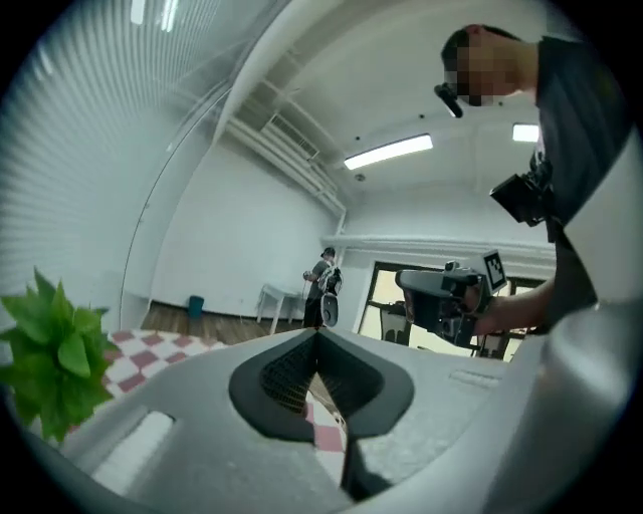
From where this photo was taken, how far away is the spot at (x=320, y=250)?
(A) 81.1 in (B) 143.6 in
(B)

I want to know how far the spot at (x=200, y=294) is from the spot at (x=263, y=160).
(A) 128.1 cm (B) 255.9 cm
(B)

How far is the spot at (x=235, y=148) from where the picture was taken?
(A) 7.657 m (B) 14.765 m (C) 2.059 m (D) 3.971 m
(C)

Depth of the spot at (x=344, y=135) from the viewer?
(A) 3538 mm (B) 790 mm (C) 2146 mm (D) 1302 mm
(C)

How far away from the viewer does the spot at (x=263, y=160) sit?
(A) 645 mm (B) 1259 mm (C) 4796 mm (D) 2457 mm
(D)

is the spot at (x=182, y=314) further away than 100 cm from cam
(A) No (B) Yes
(B)

